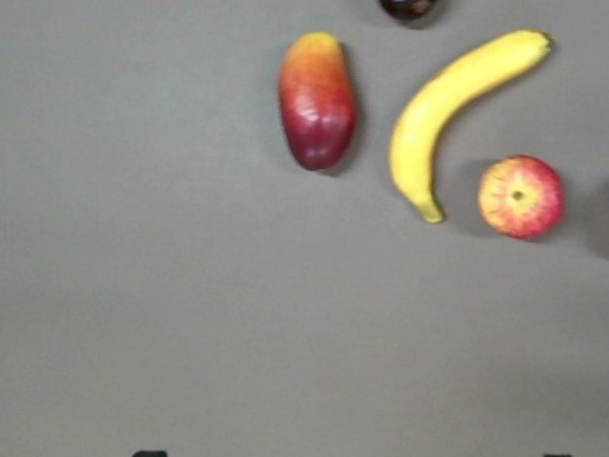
**Is the red apple at (520,197) more distant from the camera than 30 inches?**
no

**The yellow banana at (433,103) and pixel (46,444): which one is nearer to the camera?**
the yellow banana at (433,103)

**Estimate, in the real 3D scene, the distance from the yellow banana at (433,103) to the red apple at (520,197).**
about 4.4 inches

**Depth estimate for pixel (15,248), please.**
about 27.4 inches

